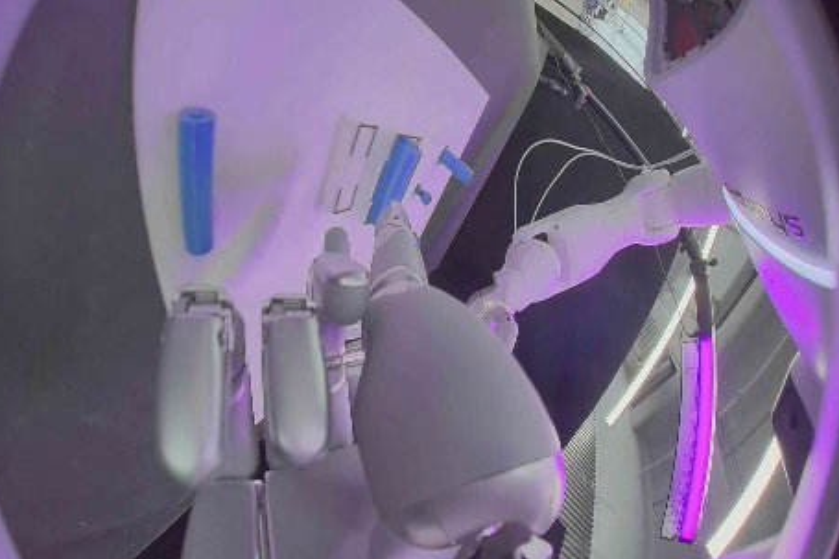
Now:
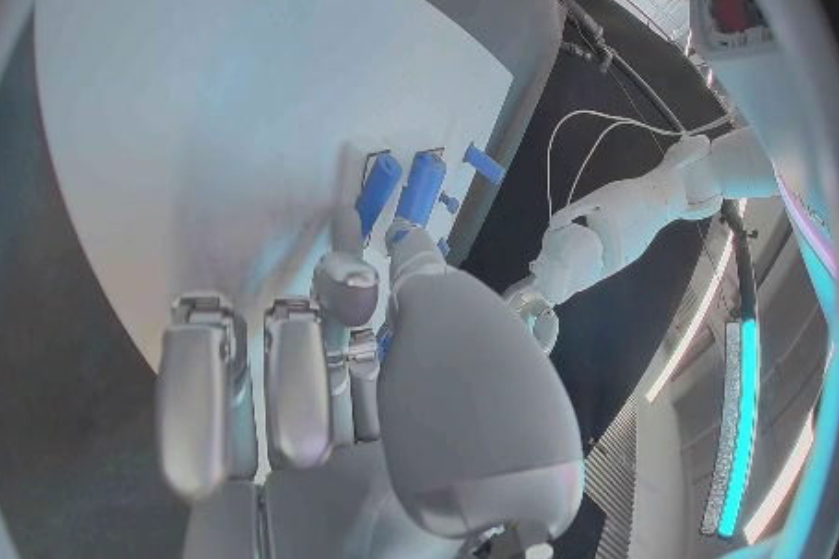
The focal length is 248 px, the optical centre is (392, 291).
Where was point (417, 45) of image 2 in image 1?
[409, 51]
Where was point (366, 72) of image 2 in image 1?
[368, 63]
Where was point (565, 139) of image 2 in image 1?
[533, 162]
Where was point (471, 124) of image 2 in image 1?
[447, 129]
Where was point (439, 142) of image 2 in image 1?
[418, 133]
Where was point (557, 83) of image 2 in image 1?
[533, 112]
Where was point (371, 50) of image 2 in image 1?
[374, 48]
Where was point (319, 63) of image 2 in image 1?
[338, 48]
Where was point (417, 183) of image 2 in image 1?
[397, 160]
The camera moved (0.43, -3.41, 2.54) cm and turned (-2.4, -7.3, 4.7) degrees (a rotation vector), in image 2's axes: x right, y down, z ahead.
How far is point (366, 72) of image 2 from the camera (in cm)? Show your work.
Same point in image 1: (368, 63)
Lens distortion: too large to triangulate
Estimated depth ≈ 9.6 cm
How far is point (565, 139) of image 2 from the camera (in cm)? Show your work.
Same point in image 1: (533, 162)
Lens distortion: too large to triangulate
Estimated depth ≈ 53.7 cm
